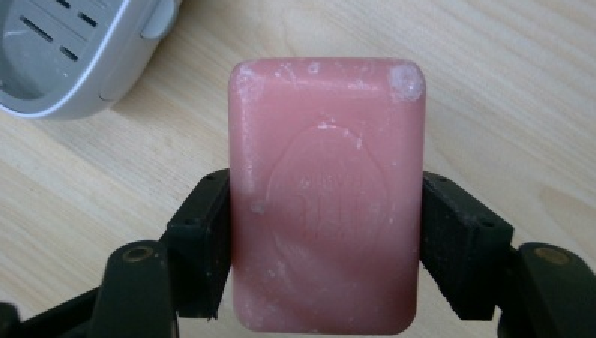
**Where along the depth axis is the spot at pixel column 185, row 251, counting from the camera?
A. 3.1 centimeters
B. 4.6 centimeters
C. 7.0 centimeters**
C

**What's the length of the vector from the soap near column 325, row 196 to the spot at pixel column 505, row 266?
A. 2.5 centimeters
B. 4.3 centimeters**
B

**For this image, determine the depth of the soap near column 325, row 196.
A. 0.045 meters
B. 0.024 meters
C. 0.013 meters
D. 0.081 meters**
D

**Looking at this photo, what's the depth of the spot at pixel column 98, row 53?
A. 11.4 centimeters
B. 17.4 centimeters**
A

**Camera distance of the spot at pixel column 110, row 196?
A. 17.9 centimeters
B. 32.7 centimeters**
A

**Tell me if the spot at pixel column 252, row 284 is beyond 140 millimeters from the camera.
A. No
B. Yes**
A

